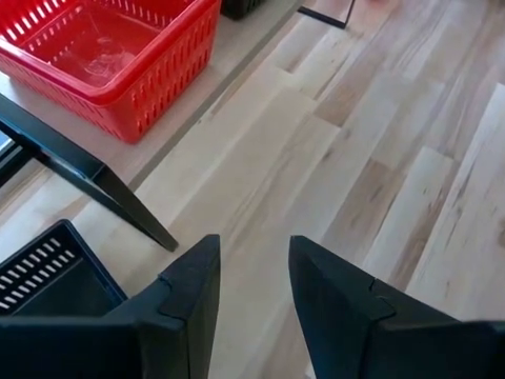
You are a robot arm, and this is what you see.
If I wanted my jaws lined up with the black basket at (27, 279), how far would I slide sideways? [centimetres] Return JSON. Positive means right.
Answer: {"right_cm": -19.3}
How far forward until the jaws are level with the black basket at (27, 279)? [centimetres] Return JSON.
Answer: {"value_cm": 16.3}
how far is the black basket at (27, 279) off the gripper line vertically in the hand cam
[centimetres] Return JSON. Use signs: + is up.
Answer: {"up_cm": -12.3}
